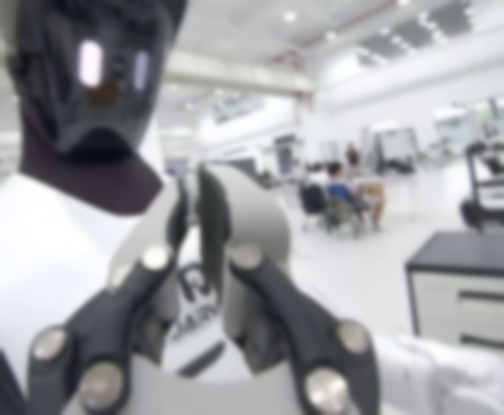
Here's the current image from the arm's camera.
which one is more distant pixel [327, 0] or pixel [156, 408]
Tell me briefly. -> pixel [327, 0]
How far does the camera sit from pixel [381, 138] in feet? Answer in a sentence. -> The camera is 21.0 ft from pixel [381, 138].
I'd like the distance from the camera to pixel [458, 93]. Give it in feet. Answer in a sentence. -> I'd estimate 19.9 ft.
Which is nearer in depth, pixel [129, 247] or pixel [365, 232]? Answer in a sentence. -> Pixel [129, 247] is nearer.
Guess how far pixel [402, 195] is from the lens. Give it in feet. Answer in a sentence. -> The depth is 19.4 ft.
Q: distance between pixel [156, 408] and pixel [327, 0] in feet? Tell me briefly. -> Somewhere around 22.2 ft.
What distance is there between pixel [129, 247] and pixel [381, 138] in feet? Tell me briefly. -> Roughly 23.0 ft.
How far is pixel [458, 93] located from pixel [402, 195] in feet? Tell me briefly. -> About 7.8 ft apart.
